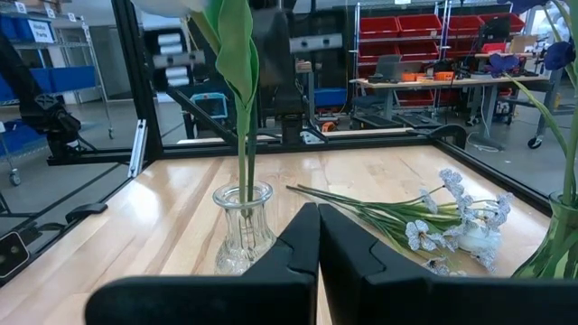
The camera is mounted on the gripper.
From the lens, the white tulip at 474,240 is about 0.342 m away.
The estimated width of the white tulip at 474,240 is 0.027 m.
